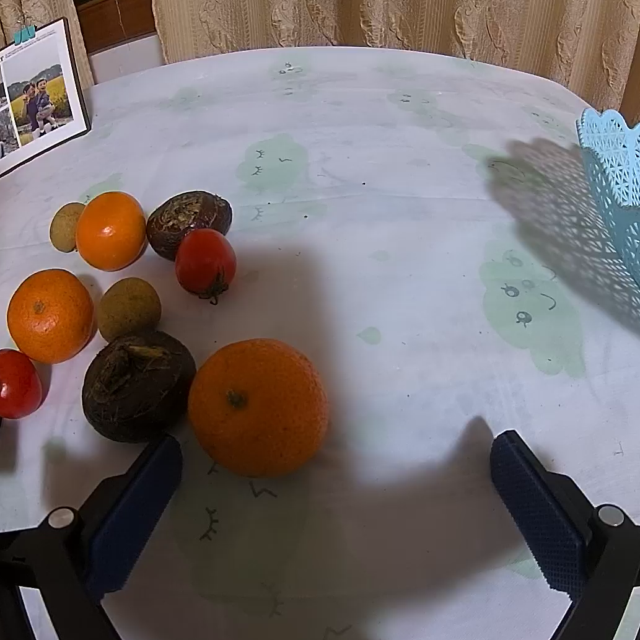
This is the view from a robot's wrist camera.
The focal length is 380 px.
The large orange at [259, 409] and the big orange at [111, 236] are 119 millimetres apart.
The real width of the large orange at [259, 409] is roughly 36 millimetres.
The picture puts the large orange at [259, 409] at a depth of 91 millimetres.
Along the camera's viewing axis, the big orange at [111, 236] is 149 millimetres out.
